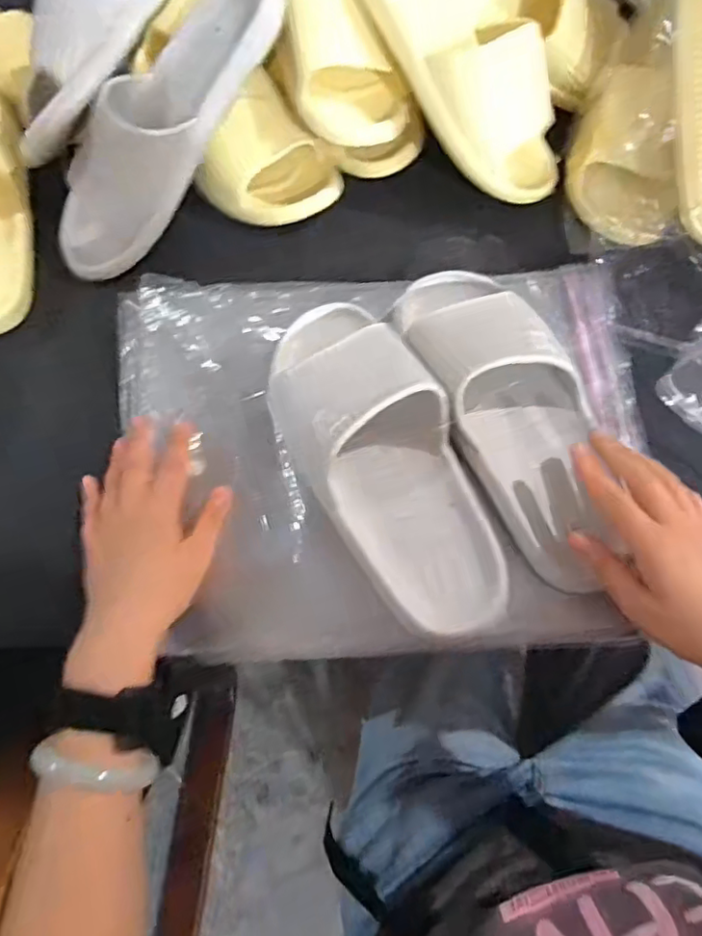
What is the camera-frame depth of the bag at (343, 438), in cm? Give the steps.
Opposite edges: (120, 416), (634, 416)
True span parallel to the image plane: about 37.4 cm
Span in pixels = 634 - 120 = 514 px
Focal length: about 580 px
Distance from the camera = focal length * true span / span in pixels = 580 * 37.4 / 514 = 42.2 cm
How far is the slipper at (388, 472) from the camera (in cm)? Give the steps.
Opposite edges: (293, 322), (497, 624)
True span parallel to the image plane: about 25.6 cm
Span in pixels = sqrt((497 - 293)^2 + (624 - 322)^2) = 364 px
Distance from the camera = focal length * true span / span in pixels = 580 * 25.6 / 364 = 40.8 cm
